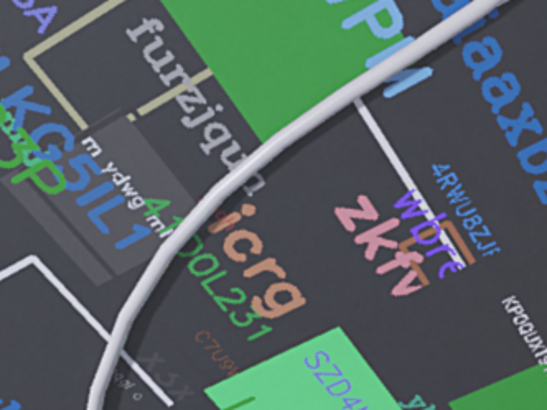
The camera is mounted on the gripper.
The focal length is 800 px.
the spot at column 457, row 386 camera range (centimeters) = 20
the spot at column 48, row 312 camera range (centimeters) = 20
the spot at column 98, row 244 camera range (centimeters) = 19
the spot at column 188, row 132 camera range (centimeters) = 18
